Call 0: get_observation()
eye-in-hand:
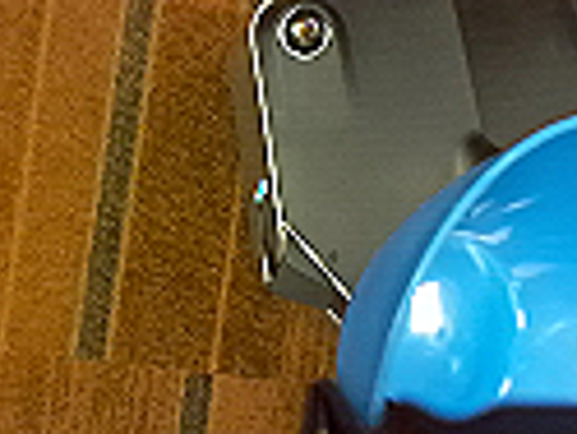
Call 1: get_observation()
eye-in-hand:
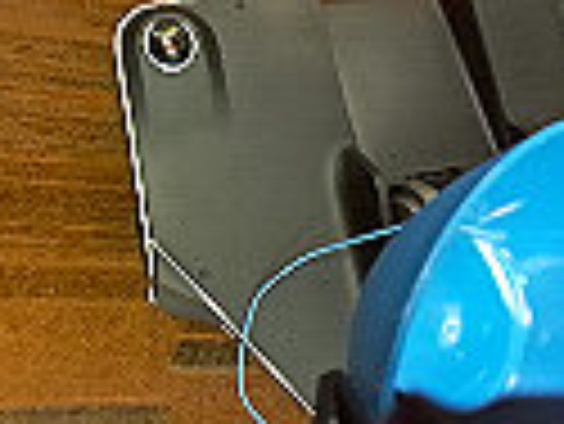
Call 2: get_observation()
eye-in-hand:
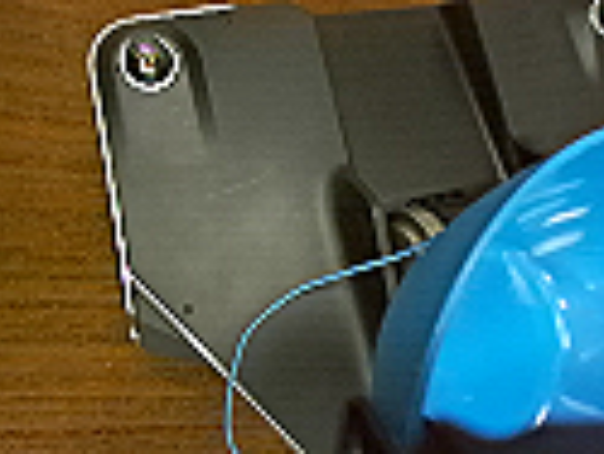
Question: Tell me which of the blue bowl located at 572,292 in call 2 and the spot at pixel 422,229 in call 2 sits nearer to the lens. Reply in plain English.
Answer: Depth-wise, of the blue bowl located at 572,292 in call 2 and the spot at pixel 422,229 in call 2, the nearer is the blue bowl located at 572,292 in call 2.

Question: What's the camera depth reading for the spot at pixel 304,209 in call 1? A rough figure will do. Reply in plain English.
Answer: Measured from the camera, the spot at pixel 304,209 in call 1 is 16 inches away.

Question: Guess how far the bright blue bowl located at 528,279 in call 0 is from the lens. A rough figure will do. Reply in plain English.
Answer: In camera coordinates, the bright blue bowl located at 528,279 in call 0 has a depth of 7 inches.

